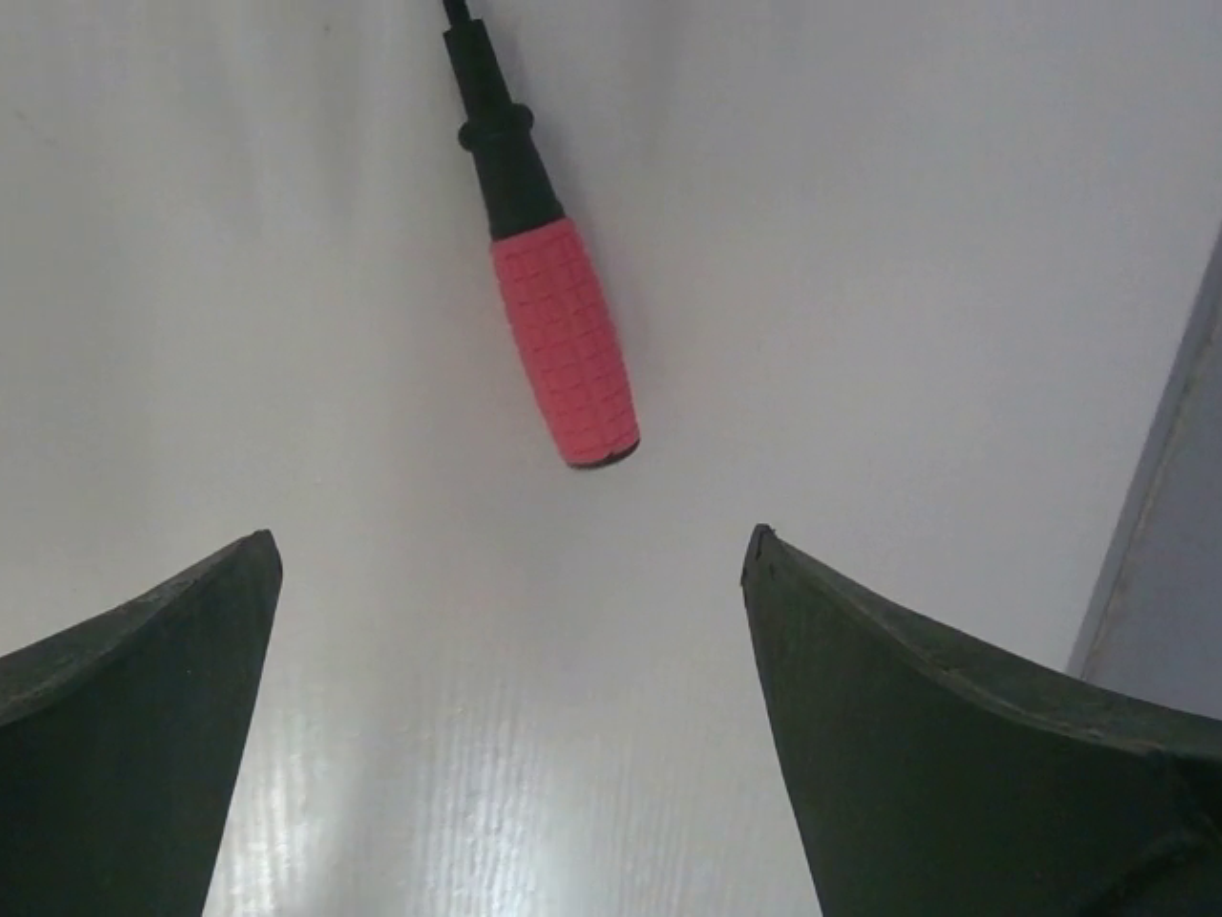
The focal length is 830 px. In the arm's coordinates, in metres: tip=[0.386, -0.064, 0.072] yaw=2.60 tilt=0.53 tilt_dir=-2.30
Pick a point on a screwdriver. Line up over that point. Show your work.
Screwdriver: pixel (554, 297)
Going straight down, the gripper lands at: (485, 440)
Offset right in the image ≈ 0.015 m
Offset up in the image ≈ 0.037 m
Image right, in the arm's axes = (cos(yaw), sin(yaw)) = (cos(2.60), sin(2.60)) = (-0.857, 0.516)
Image up, in the arm's axes = (-sin(yaw), cos(yaw)) = (-0.516, -0.857)
Move = offset right × image right + offset up × image up = 0.015 × (-0.857, 0.516) + 0.037 × (-0.516, -0.857) = (-0.032, -0.024) m
New position = tip + move = (0.386, -0.064) + (-0.032, -0.024) = (0.354, -0.088) m
Length of the move = √((-0.032)² + (-0.024)²) = 0.040 m
Lined up before moving (within 0.02 m)? 0.040 ≥ 0.02, so no
